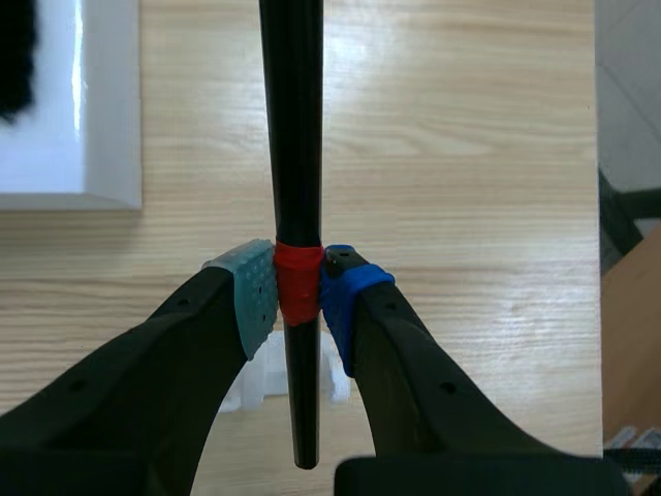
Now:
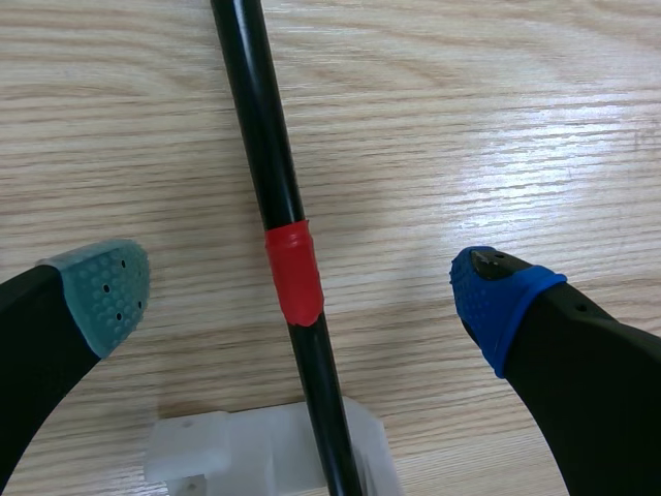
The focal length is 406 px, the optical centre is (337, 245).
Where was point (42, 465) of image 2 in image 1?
hidden
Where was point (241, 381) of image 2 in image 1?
hidden
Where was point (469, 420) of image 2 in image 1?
hidden
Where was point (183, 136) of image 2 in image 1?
[231, 159]
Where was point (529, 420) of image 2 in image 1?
hidden
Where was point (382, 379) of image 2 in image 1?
hidden
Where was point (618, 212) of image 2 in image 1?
[479, 216]
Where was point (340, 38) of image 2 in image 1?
hidden
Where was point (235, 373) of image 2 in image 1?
hidden
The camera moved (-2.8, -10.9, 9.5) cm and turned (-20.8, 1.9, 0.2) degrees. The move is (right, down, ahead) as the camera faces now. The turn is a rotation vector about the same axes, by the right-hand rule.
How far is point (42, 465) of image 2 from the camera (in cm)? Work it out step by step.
Same point in image 1: hidden, so can't triangulate
Depth ~ 15.7 cm
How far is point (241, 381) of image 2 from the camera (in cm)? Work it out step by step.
Same point in image 1: hidden, so can't triangulate
Depth ~ 16.2 cm
